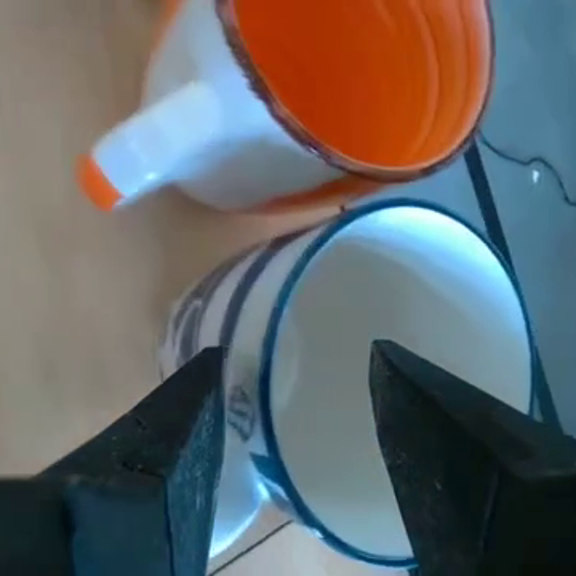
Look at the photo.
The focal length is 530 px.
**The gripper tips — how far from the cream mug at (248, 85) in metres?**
0.065

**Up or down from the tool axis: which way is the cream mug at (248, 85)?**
up

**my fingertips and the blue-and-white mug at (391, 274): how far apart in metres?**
0.052

